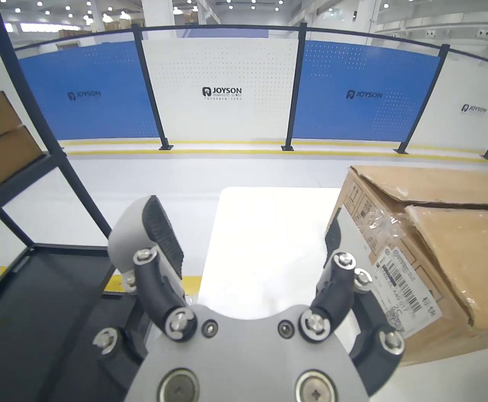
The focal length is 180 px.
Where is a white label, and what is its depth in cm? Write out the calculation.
Pixel: (409, 306)
Edge pixels: (377, 258), (423, 328)
Apparent size = √((423 − 377)² + (328 − 258)²) = 84 px
Physical size ≈ 8.0 cm
Depth = focal length × physical size / apparent size = 180 × 8.0 / 84 = 17.1 cm
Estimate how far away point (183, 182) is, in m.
1.626
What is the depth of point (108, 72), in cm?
163.2
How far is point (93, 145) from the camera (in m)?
2.100
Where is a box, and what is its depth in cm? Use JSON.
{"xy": [414, 226], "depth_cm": 18.9}
